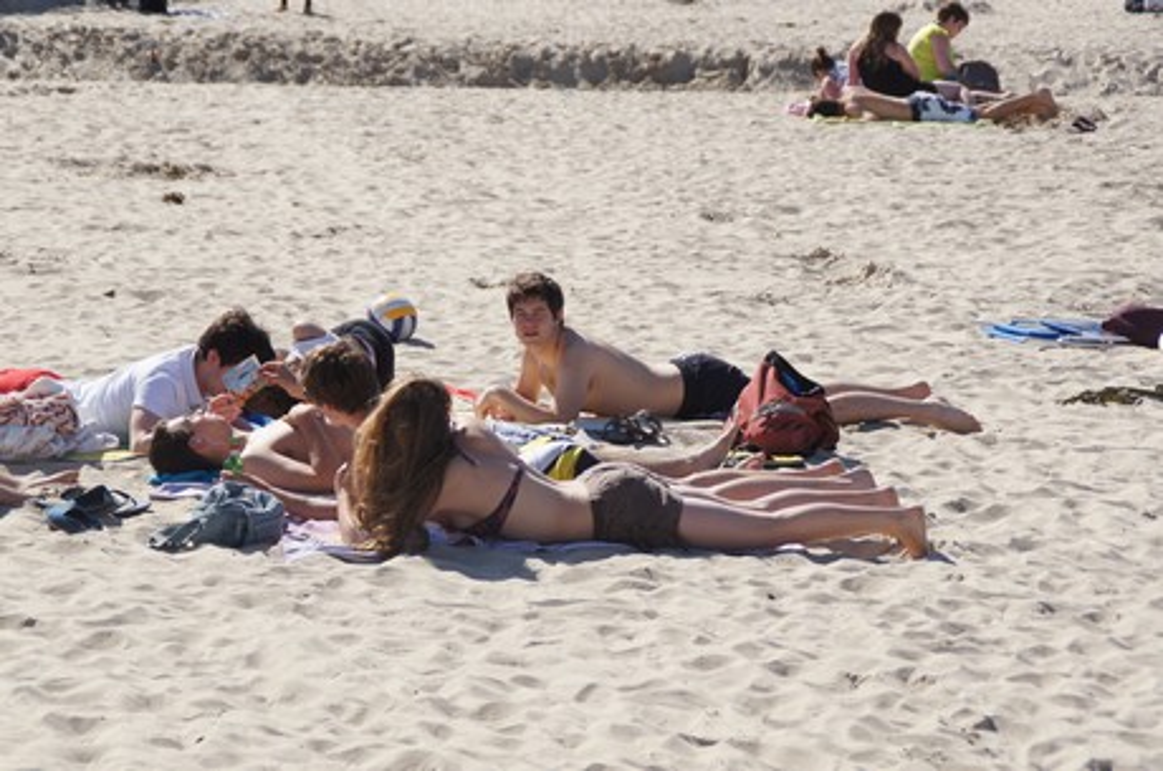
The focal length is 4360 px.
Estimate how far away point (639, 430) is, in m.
15.320
